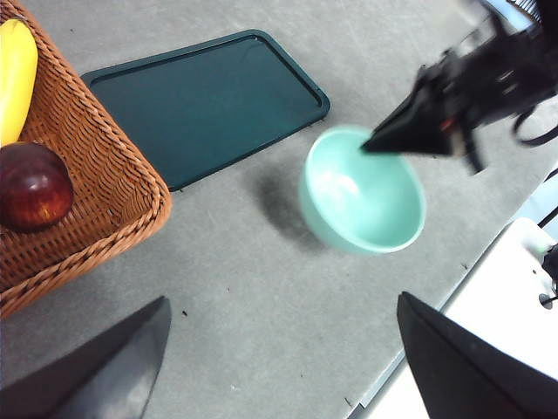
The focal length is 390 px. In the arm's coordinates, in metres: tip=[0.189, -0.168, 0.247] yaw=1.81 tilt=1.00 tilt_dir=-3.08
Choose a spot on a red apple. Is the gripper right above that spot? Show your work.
Red apple: at (36, 183)
Spot straight below the gripper: (207, 418)
Offset right in the picture ~ -0.145 m
Offset up in the picture ~ 0.132 m
Picture right, in the arm's axes = (cos(yaw), sin(yaw)) = (cos(1.81), sin(1.81)) = (-0.237, 0.972)
Picture up, in the arm's axes = (-sin(yaw), cos(yaw)) = (-0.972, -0.237)
Move = offset right * picture right + offset up * picture up = -0.145 * (-0.237, 0.972) + 0.132 * (-0.972, -0.237) = (-0.094, -0.172) m
Target = tip + move = (0.189, -0.168) + (-0.094, -0.172) = (0.095, -0.340) m
Length of the move = sqrt((-0.094)**2 + (-0.172)**2) = 0.196 m
Lined up (within 0.02 m)? 0.196 >= 0.02, so no
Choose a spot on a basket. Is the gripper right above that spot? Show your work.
Basket: at (120, 205)
Spot straight below the gripper: (207, 418)
Offset right in the picture ~ -0.096 m
Offset up in the picture ~ 0.155 m
Picture right, in the arm's axes = (cos(yaw), sin(yaw)) = (cos(1.81), sin(1.81)) = (-0.237, 0.972)
Picture up, in the arm's axes = (-sin(yaw), cos(yaw)) = (-0.972, -0.237)
Move = offset right * picture right + offset up * picture up = -0.096 * (-0.237, 0.972) + 0.155 * (-0.972, -0.237) = (-0.128, -0.130) m
Target = tip + move = (0.189, -0.168) + (-0.128, -0.130) = (0.061, -0.298) m
Length of the move = sqrt((-0.128)**2 + (-0.130)**2) = 0.182 m
Lined up (within 0.02 m)? 0.182 >= 0.02, so no
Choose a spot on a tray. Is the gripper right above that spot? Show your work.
Tray: at (204, 105)
Spot straight below the gripper: (207, 418)
Offset right in the picture ~ -0.042 m
Offset up in the picture ~ 0.317 m
Picture right, in the arm's axes = (cos(yaw), sin(yaw)) = (cos(1.81), sin(1.81)) = (-0.237, 0.972)
Picture up, in the arm's axes = (-sin(yaw), cos(yaw)) = (-0.972, -0.237)
Move = offset right * picture right + offset up * picture up = -0.042 * (-0.237, 0.972) + 0.317 * (-0.972, -0.237) = (-0.298, -0.116) m
Target = tip + move = (0.189, -0.168) + (-0.298, -0.116) = (-0.109, -0.284) m
Length of the move = sqrt((-0.298)**2 + (-0.116)**2) = 0.320 m
Lined up (within 0.02 m)? 0.320 >= 0.02, so no
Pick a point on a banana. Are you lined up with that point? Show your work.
Banana: at (18, 48)
Spot straight below the gripper: (207, 418)
Offset right in the picture ~ -0.195 m
Offset up in the picture ~ 0.254 m
Picture right, in the arm's axes = (cos(yaw), sin(yaw)) = (cos(1.81), sin(1.81)) = (-0.237, 0.972)
Picture up, in the arm's axes = (-sin(yaw), cos(yaw)) = (-0.972, -0.237)
Move = offset right * picture right + offset up * picture up = -0.195 * (-0.237, 0.972) + 0.254 * (-0.972, -0.237) = (-0.201, -0.250) m
Target = tip + move = (0.189, -0.168) + (-0.201, -0.250) = (-0.012, -0.418) m
Length of the move = sqrt((-0.201)**2 + (-0.250)**2) = 0.321 m
Lined up (within 0.02 m)? 0.321 >= 0.02, so no
